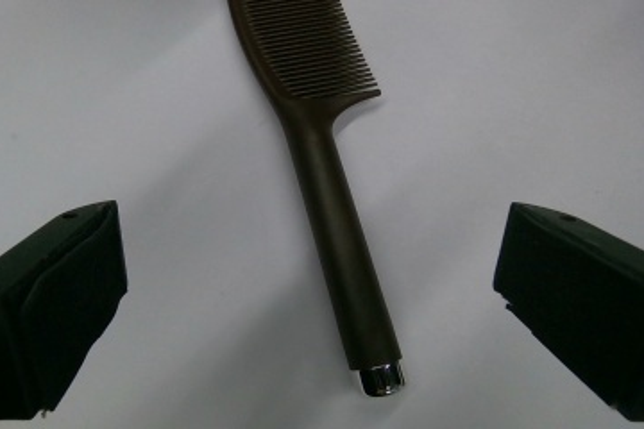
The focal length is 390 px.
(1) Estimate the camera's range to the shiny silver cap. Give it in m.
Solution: 0.128 m.
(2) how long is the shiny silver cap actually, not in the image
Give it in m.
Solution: 0.015 m.
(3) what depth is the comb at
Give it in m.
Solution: 0.171 m.
